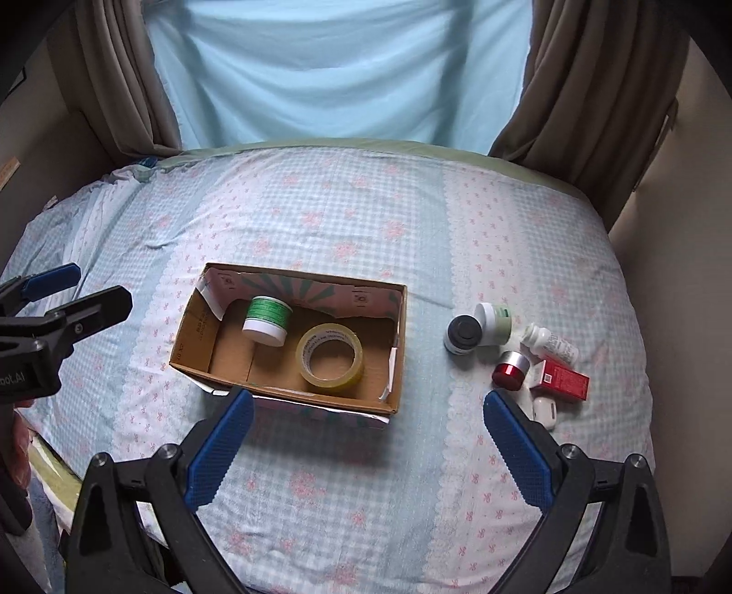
By my estimate, the white bottle at 549,343 is 38.5 cm from the camera.
Of the white earbud case at 545,411 and the point at 467,124, the one with the larger depth is the point at 467,124.
Along the camera's viewing axis, the open cardboard box at 196,339 is 37.6 cm out.
In this photo, of the point at 463,393 and the checked floral sheet at 347,219, the more distant one is the checked floral sheet at 347,219.
By my estimate, the red jar at 510,371 is 36.6 cm from the camera.
The range from the camera to the green-labelled white jar at 268,320 is 38.7 cm.
Checking the black-lidded jar at 463,336 against the point at 230,385, the one with less depth is the point at 230,385.
